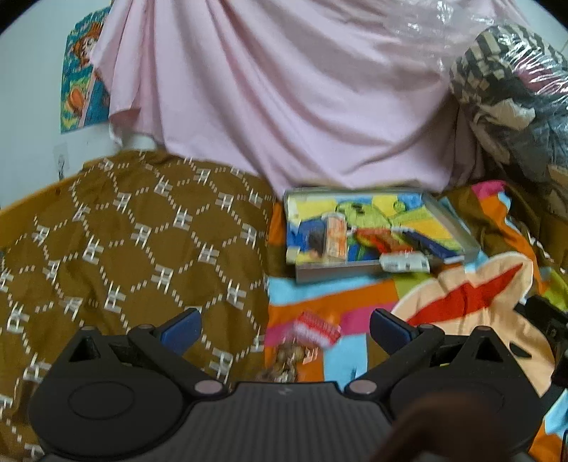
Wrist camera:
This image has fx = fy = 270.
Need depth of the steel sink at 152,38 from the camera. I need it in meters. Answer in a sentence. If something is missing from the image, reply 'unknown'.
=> unknown
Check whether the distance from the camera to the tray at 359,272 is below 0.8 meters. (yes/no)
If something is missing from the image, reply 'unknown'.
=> Yes.
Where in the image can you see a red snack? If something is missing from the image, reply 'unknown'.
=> 317,329
